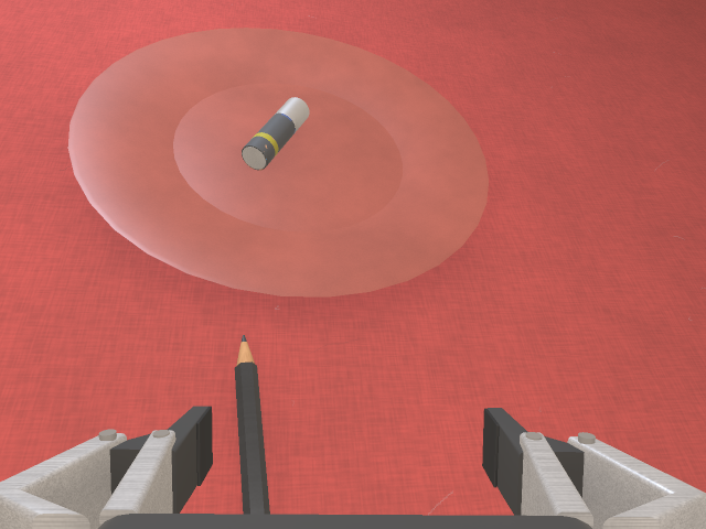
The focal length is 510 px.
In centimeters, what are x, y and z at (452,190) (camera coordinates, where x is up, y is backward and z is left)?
(5.0, -33.7, -6.7)

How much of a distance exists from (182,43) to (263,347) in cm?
25.8

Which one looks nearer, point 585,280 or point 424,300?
point 424,300

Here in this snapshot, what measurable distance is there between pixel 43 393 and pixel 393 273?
0.570 feet

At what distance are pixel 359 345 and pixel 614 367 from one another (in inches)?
5.82

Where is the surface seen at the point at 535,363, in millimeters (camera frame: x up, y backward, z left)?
(-54, -278, -100)

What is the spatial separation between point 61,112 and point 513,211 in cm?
31.1

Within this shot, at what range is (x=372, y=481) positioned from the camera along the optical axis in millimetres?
221

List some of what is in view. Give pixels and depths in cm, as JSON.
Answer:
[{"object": "plate", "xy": [320, 194], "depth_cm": 32.3}, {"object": "battery", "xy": [275, 133], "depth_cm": 32.6}, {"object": "pencil", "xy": [250, 434], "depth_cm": 21.4}]

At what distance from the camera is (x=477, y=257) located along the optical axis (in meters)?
0.320

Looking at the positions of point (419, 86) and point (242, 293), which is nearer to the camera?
point (242, 293)

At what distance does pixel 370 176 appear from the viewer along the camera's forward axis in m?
0.344

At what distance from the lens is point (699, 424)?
27.3cm

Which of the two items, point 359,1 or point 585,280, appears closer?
point 585,280

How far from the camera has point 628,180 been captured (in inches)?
16.07

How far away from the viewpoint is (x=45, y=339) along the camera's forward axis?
233 mm

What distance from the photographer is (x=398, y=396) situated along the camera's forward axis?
0.249 metres

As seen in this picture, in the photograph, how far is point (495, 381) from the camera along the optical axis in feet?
0.870
